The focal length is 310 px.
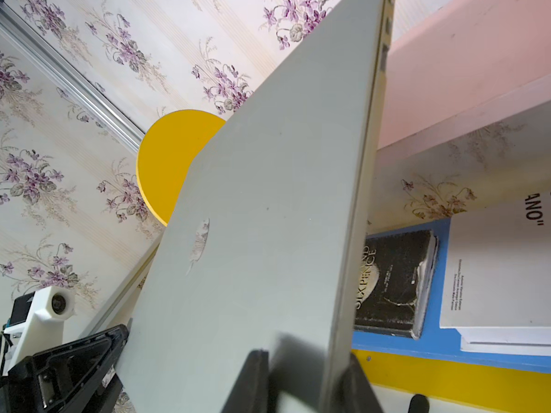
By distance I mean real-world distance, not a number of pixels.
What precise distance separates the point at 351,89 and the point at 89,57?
743 millimetres

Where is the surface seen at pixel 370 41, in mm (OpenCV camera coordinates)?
(35, -56, 109)

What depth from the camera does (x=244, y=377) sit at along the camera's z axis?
0.082 meters

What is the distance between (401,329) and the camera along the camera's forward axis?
0.391 m

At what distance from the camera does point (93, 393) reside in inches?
11.81

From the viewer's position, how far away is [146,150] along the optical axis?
453 millimetres

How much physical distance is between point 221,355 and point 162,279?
16.8cm

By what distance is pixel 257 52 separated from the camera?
1.603 ft

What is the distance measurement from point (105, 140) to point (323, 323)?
813 millimetres

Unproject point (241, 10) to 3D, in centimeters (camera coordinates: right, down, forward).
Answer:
(-4.9, -27.0, 44.9)

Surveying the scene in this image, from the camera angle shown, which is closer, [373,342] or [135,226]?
[373,342]

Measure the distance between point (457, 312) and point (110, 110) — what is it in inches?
30.92

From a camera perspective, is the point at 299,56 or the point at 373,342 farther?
the point at 373,342

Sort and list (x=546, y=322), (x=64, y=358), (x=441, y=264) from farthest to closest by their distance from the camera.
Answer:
(x=441, y=264)
(x=64, y=358)
(x=546, y=322)

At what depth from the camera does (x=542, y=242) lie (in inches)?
11.77

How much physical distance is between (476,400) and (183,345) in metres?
0.441

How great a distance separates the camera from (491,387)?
0.412 metres

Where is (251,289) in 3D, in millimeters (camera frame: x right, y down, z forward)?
(-9, 30, 123)

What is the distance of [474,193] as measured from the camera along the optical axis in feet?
1.553

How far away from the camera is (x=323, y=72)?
13.0cm

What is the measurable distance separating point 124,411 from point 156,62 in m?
0.669

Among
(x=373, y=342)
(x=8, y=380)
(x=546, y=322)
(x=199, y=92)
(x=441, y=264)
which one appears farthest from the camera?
(x=199, y=92)

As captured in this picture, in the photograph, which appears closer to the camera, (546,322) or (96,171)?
(546,322)
